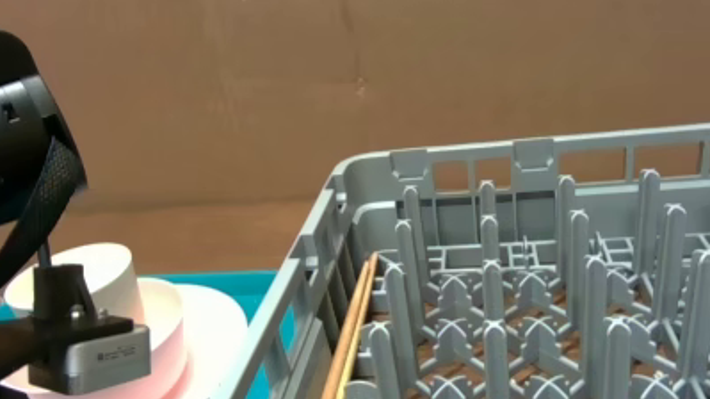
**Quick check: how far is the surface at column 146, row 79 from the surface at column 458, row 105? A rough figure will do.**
roughly 34cm

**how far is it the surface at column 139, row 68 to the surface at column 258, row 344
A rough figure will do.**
roughly 48cm

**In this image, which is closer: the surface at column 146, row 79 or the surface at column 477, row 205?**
the surface at column 477, row 205

